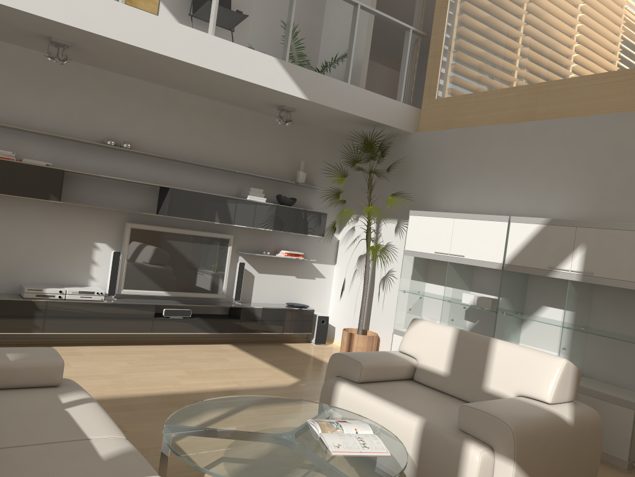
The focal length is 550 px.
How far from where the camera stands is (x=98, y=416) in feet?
8.21

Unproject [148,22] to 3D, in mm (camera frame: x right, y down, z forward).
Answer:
(-1393, -1777, 4535)

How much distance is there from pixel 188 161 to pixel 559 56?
3.79m

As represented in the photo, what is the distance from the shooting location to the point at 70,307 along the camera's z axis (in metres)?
5.12

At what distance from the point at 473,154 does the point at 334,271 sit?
250 centimetres

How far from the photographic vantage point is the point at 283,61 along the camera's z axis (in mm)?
5328

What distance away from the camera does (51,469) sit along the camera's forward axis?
1941 millimetres

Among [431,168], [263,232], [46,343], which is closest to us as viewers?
[46,343]

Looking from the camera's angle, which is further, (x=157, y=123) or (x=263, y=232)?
(x=263, y=232)

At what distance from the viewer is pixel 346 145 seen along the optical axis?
7.27m

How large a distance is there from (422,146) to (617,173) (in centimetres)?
223

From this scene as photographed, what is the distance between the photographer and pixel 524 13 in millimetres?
5498

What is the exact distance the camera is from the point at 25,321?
490 centimetres

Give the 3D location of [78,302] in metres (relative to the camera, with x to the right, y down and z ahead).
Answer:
(-2.24, 0.60, 5.16)

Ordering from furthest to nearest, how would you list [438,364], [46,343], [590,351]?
[46,343] → [590,351] → [438,364]

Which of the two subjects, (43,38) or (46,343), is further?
(46,343)

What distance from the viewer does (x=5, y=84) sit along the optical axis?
16.1 feet

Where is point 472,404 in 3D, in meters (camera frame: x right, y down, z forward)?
(0.84, 0.90, 2.99)

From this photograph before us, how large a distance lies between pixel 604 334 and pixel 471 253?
133 centimetres

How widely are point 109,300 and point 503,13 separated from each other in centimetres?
495

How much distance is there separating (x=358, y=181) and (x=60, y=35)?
3838 mm

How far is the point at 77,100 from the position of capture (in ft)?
17.3

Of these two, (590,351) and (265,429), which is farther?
(590,351)
